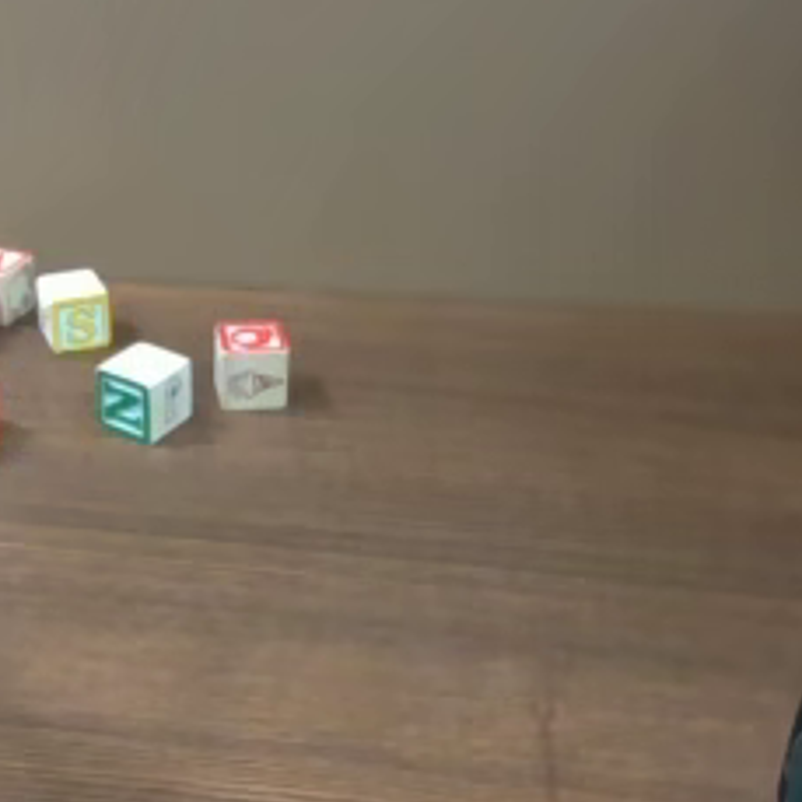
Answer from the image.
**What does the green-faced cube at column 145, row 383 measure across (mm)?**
39 millimetres

